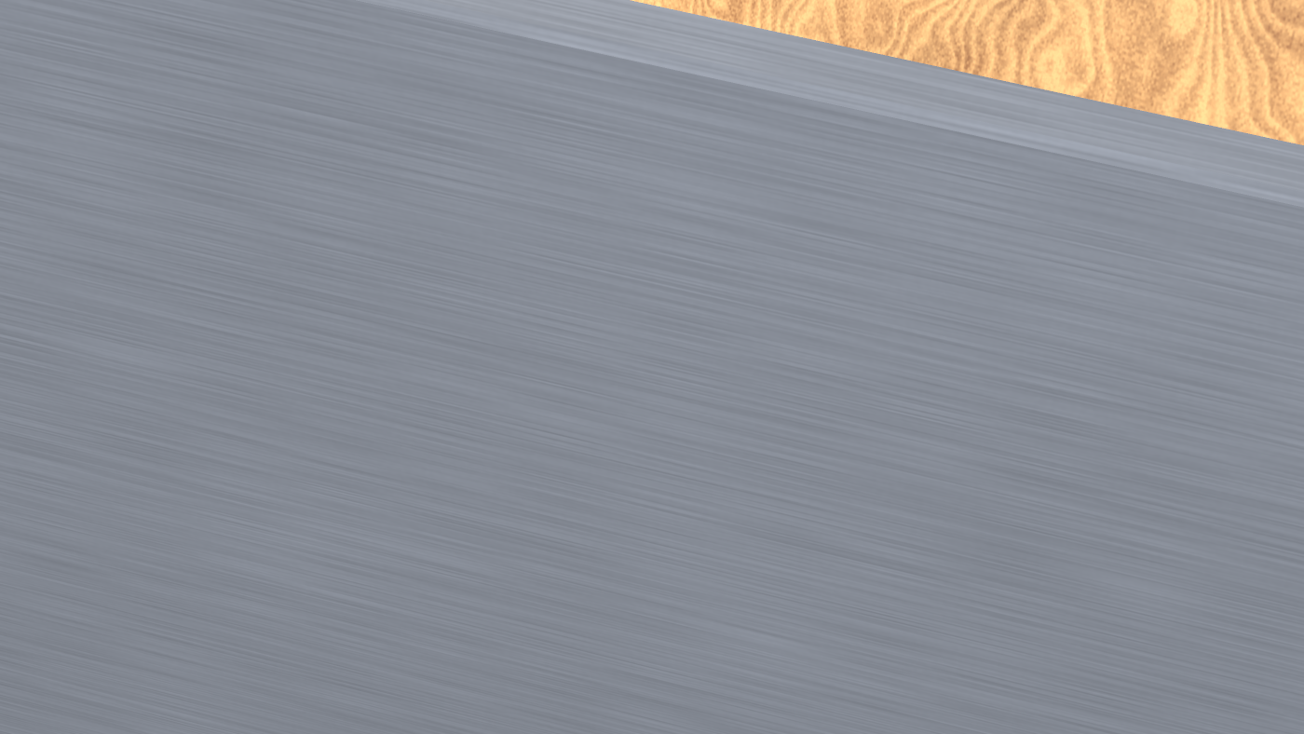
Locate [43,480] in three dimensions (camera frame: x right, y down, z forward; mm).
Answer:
(-76, 14, 343)

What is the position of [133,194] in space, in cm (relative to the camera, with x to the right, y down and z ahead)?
(-5.6, -1.9, 29.5)

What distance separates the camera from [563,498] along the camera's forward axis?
31.7 cm

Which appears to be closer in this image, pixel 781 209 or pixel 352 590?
pixel 781 209

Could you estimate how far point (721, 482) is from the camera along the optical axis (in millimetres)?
307

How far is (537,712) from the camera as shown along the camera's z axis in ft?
1.162

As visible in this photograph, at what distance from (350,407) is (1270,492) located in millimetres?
104

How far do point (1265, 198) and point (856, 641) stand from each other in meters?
0.091

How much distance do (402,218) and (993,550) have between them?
76 millimetres

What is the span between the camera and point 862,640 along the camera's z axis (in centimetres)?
32.3

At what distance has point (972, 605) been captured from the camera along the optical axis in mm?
313

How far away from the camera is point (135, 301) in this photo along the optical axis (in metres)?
0.310

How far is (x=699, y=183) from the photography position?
0.890 feet

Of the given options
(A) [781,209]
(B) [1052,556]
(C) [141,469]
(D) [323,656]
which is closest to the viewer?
(A) [781,209]

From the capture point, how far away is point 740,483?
12.06 inches

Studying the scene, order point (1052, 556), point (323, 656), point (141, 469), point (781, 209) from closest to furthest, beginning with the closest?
point (781, 209), point (1052, 556), point (141, 469), point (323, 656)

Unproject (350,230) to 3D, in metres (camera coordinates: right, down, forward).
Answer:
(-0.032, -0.015, 0.290)

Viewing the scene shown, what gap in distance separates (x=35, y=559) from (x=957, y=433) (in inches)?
5.24

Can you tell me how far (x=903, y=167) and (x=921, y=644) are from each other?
7.9 centimetres

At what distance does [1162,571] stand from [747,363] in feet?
0.170

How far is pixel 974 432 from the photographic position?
0.289 metres

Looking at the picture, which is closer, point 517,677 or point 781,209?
point 781,209

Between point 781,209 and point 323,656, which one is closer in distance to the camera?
point 781,209
